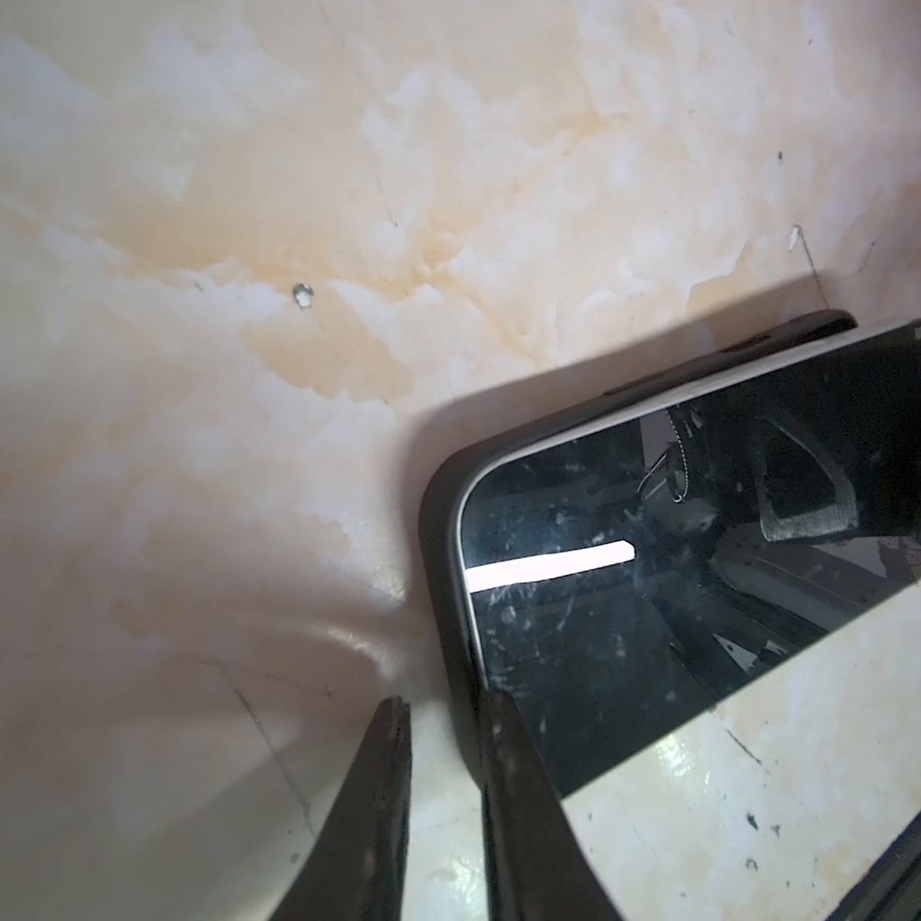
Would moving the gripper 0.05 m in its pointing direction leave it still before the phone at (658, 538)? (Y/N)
N
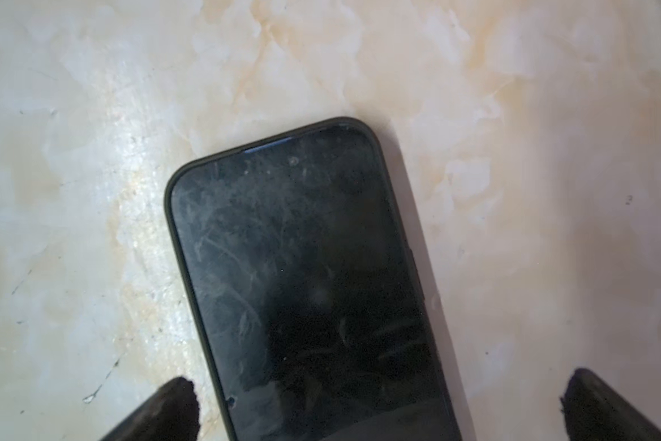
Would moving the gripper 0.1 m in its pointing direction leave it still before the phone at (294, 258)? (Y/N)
N
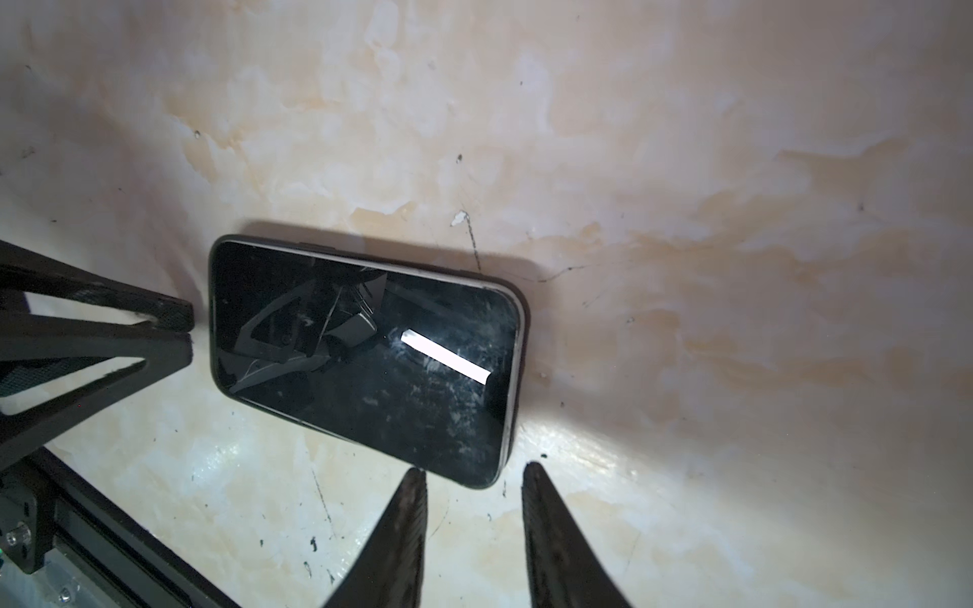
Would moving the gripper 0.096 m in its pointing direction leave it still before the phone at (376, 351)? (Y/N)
N
